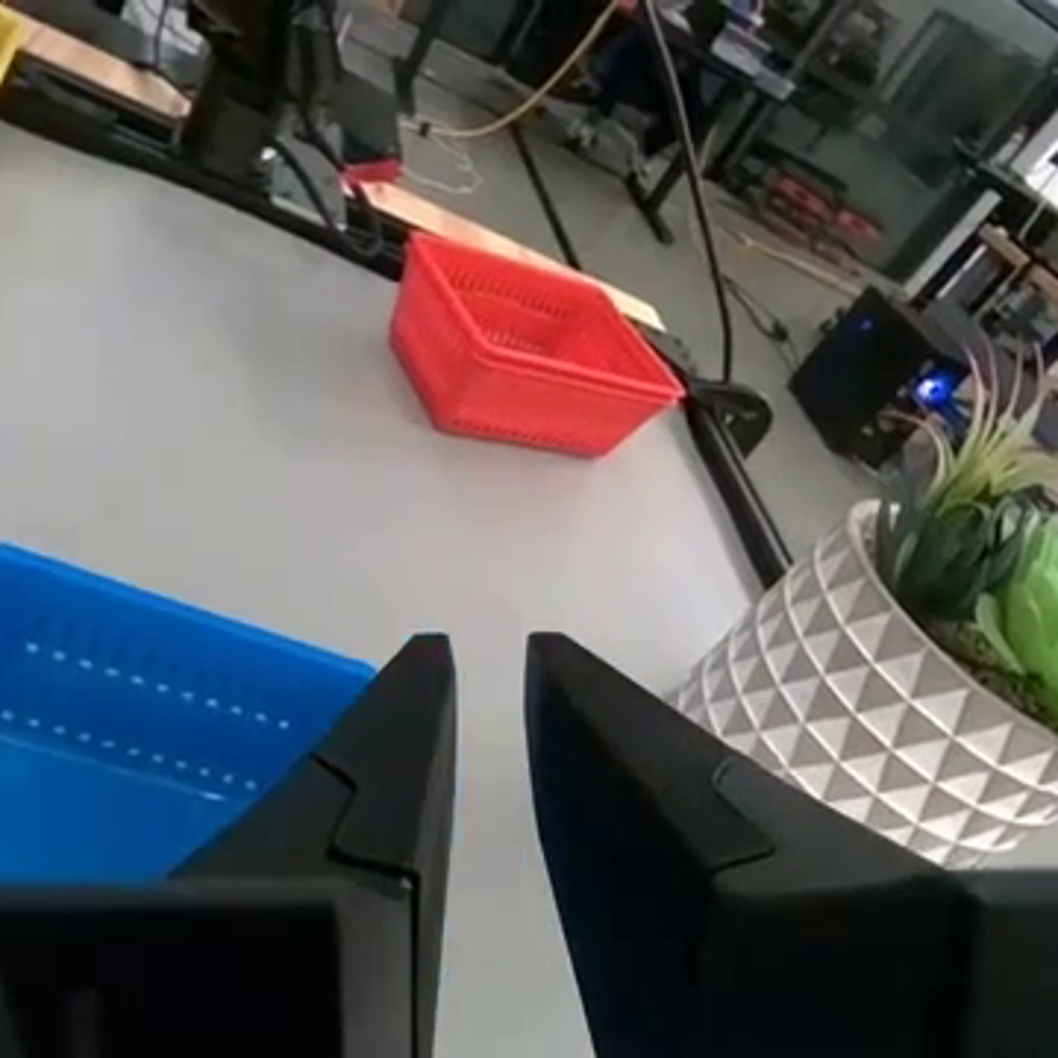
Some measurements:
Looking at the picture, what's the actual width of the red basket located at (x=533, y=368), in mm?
164 millimetres.

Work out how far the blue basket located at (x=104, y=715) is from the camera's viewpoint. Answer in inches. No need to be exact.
10 inches.

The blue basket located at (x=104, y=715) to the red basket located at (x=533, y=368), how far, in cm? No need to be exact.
30 centimetres.

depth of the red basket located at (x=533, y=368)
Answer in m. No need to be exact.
0.49 metres.

